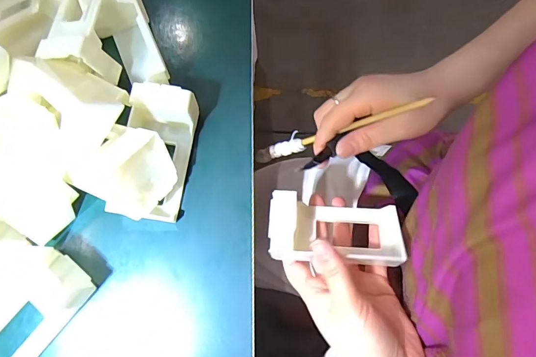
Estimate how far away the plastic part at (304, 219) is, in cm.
32.3
